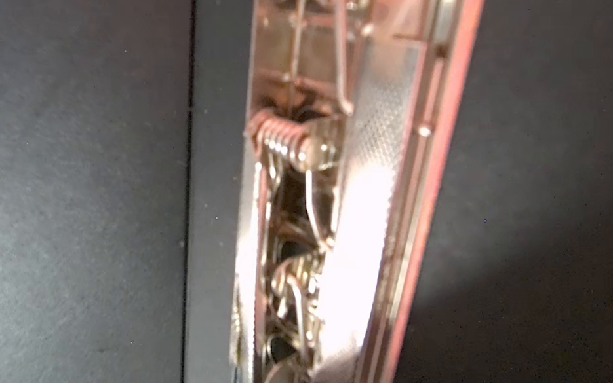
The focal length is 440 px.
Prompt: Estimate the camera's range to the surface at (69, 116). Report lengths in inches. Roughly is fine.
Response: About 4 in.

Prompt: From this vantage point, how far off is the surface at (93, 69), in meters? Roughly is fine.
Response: Roughly 0.09 m.

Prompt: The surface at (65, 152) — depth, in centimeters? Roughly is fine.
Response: Roughly 9 cm from the viewpoint.

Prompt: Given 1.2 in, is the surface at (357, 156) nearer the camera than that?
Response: No

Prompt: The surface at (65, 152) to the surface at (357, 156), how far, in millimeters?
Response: The distance is about 62 mm.

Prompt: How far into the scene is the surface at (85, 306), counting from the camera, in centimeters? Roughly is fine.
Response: I'd say 10 cm.

